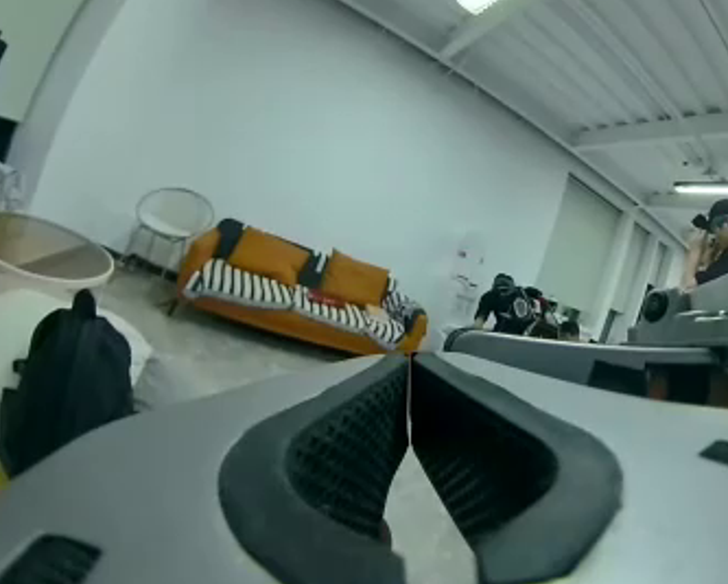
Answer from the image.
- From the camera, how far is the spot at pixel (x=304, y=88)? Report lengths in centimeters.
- about 235.6 cm
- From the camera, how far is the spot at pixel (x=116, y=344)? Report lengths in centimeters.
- about 67.7 cm
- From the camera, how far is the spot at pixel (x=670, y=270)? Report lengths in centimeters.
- about 424.3 cm
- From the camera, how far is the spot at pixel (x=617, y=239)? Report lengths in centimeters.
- about 389.2 cm
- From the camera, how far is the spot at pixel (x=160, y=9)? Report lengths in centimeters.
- about 139.0 cm
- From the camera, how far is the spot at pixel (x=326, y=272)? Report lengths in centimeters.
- about 269.3 cm
